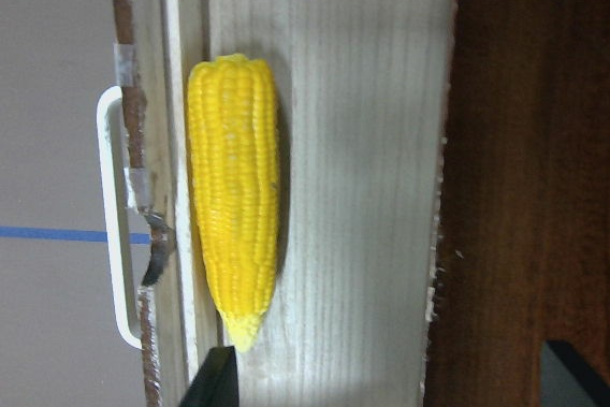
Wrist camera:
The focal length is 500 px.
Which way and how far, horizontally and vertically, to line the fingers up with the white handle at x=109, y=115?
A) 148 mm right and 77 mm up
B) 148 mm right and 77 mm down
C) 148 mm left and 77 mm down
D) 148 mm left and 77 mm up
D
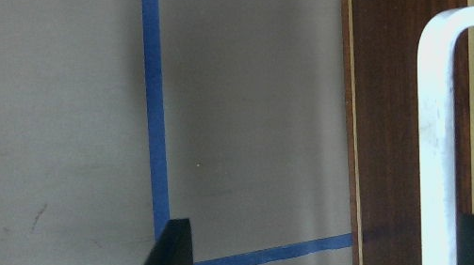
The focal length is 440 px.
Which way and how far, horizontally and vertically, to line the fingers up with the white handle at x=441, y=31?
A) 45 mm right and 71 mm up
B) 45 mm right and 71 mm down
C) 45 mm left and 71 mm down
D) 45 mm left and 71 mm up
A
